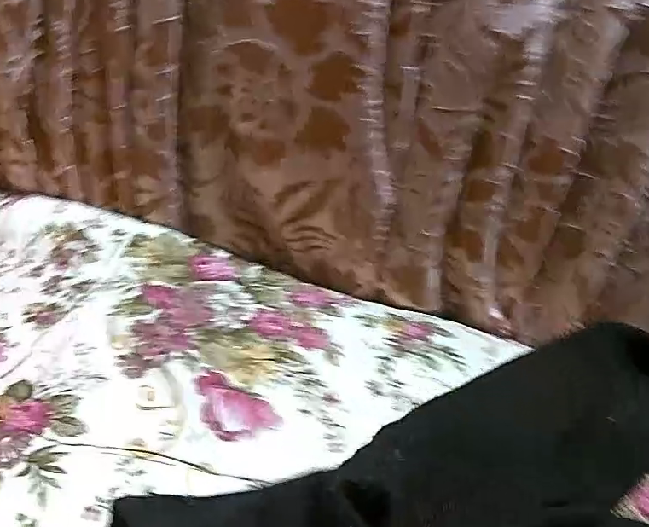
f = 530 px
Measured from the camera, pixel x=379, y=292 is 60 cm away.
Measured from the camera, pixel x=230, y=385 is 38 cm away.
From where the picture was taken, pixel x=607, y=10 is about 43 cm away.
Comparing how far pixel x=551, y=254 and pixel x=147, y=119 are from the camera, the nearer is pixel x=147, y=119.
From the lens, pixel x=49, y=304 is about 40 cm away.
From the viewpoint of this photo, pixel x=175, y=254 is 53 cm away.
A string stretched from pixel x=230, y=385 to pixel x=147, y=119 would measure 29 cm.
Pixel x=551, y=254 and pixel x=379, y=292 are 21 cm apart.
